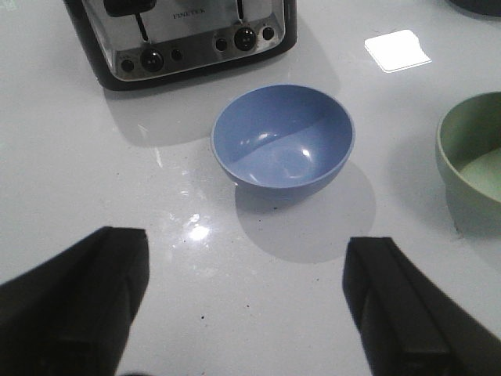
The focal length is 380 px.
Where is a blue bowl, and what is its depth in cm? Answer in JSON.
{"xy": [282, 141], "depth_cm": 42.1}
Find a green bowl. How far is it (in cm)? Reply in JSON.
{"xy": [473, 152], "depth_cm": 37.8}
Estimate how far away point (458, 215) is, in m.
0.353
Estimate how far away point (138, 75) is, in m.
0.471
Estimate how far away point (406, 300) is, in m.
0.082
